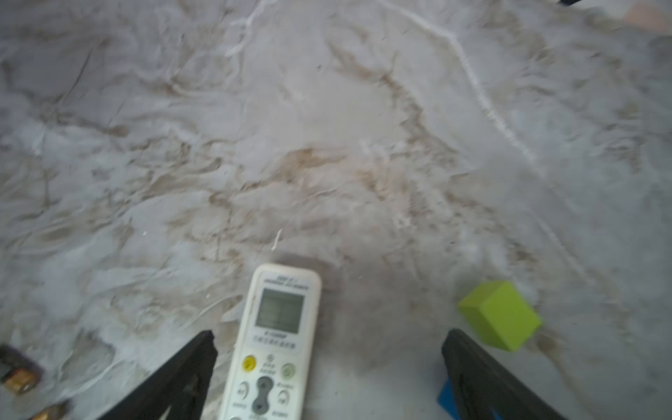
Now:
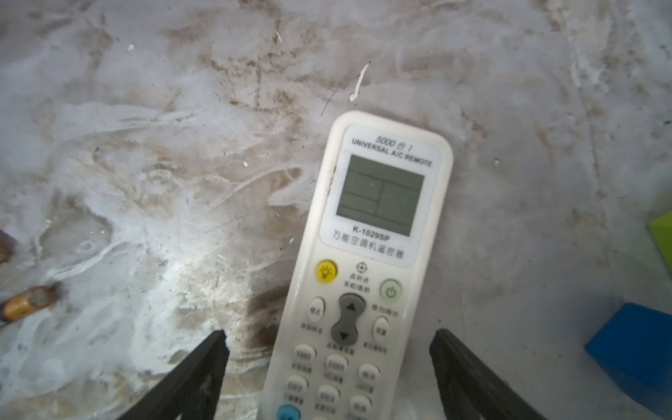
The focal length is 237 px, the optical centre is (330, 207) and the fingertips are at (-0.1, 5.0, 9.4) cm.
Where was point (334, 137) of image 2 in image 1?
[254, 279]
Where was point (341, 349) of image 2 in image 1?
[258, 418]
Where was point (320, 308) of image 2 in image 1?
[244, 389]
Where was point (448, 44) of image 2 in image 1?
[325, 213]
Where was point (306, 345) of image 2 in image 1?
[236, 418]
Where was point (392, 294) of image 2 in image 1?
[287, 373]
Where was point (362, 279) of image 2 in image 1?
[270, 366]
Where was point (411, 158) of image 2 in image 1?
[296, 286]
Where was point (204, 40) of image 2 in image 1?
[188, 225]
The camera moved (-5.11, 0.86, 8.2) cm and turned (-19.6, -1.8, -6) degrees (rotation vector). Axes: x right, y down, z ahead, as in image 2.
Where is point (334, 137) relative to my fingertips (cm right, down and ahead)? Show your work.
Match in image 1: (254, 279)
Lens distortion: small
Without the rotation = (254, 279) rotated by (19.6, 1.8, 6) degrees = (262, 188)
Parallax in x = 262 − 334 = -72 px
Pixels from centre = 262 − 330 = -68 px
Depth = (focal length × move right − pixels from centre × move ahead) ÷ parallax = (237 × (-5.11) − (-68) × 8.2) ÷ (-72) = (-1211.07 − (-557.6)) ÷ (-72) = -653.47 ÷ (-72) = 9.1 cm
Right of the camera ≈ 0.2 cm
Down from the camera ≈ -2.5 cm
Offset = (right, down, depth) − fingertips = (0.2, -2.5, 9.1) − (-0.1, 5.0, 9.4) = (0.3, -7.5, -0.3) cm
Is that point where the fingertips would close? no
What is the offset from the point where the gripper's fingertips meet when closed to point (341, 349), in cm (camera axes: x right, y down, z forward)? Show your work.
Match in image 1: (258, 418)
Lens distortion: small
Without the rotation = (258, 418) rotated by (19.6, 1.8, 6) degrees = (265, 296)
Parallax in x = 265 − 341 = -76 px
Pixels from centre = 265 − 330 = -65 px
Depth = (focal length × move right − pixels from centre × move ahead) ÷ parallax = (237 × (-5.11) − (-65) × 8.2) ÷ (-76) = (-1211.07 − (-533)) ÷ (-76) = -678.07 ÷ (-76) = 8.9 cm
Right of the camera ≈ 0.4 cm
Down from the camera ≈ 5.0 cm
Offset = (right, down, depth) − fingertips = (0.4, 5.0, 8.9) − (-0.1, 5.0, 9.4) = (0.5, 0.0, -0.5) cm
Is that point where the fingertips would close? yes
